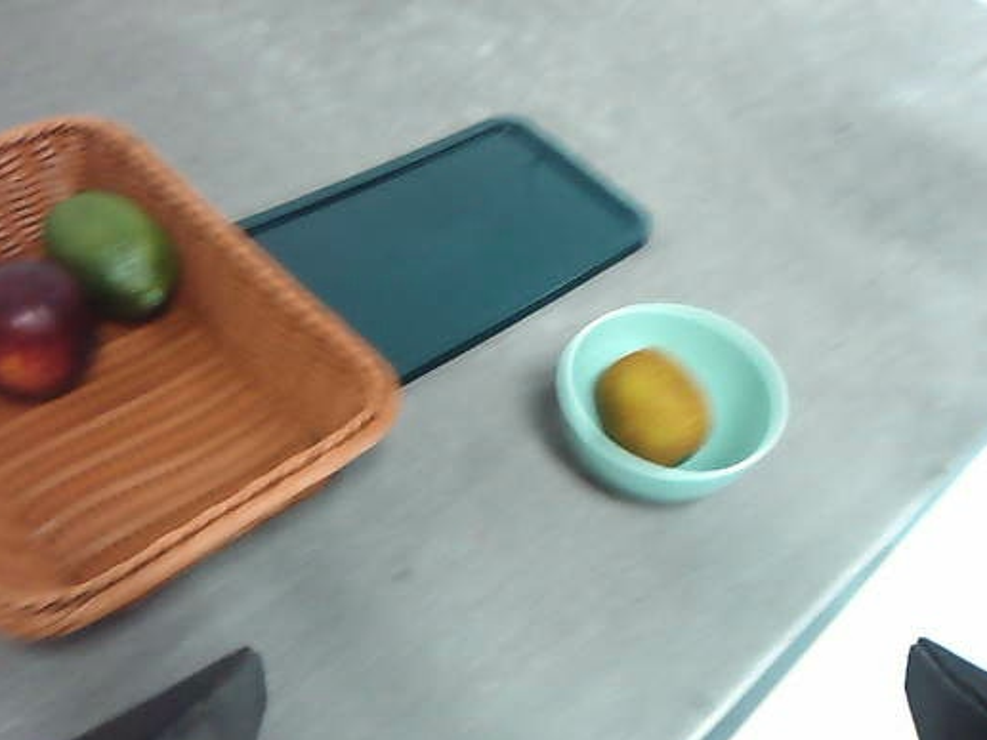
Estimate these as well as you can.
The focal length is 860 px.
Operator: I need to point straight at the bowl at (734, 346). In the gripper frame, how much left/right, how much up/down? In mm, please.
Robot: You'd move 82 mm right and 42 mm down.
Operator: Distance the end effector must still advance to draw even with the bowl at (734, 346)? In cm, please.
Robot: 38.2 cm.
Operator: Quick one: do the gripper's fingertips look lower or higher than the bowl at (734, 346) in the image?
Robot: The gripper's fingertips are lower in the image.
